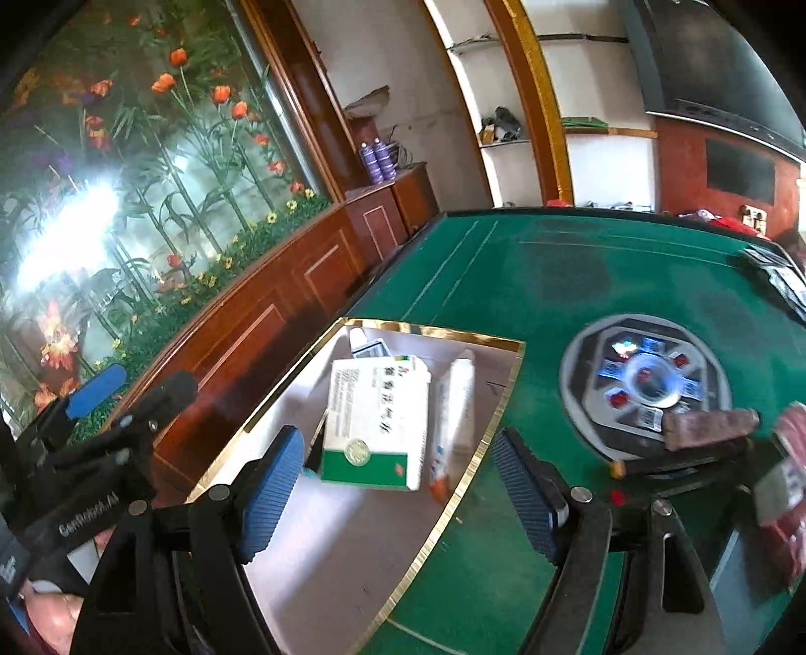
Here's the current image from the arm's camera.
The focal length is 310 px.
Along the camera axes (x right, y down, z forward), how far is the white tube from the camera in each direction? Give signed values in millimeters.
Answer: (44, 55, 236)
